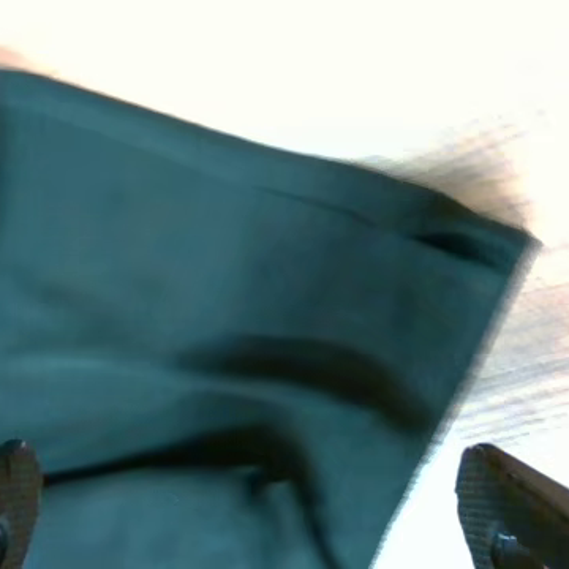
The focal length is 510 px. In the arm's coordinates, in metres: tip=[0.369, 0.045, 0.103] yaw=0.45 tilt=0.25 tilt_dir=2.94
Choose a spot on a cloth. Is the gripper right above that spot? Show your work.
Cloth: pixel (56, 271)
Spot straight below the gripper: (305, 292)
Gap right in the image ≈ -0.109 m
Gap up in the image ≈ 0.003 m
Image right, in the arm's axes = (cos(yaw), sin(yaw)) = (cos(0.45), sin(0.45)) = (0.900, 0.435)
Image up, in the arm's axes = (-sin(yaw), cos(yaw)) = (-0.435, 0.900)
Move = gap right * image right + gap up * image up = -0.109 * (0.900, 0.435) + 0.003 * (-0.435, 0.900) = (-0.099, -0.045) m
Target = tip + move = (0.369, 0.045) + (-0.099, -0.045) = (0.270, 0.000) m
Distance to move = sqrt((-0.099)^2 + (-0.045)^2) = 0.109 m
Lined up (within 0.02 m)? 0.109 >= 0.02, so no
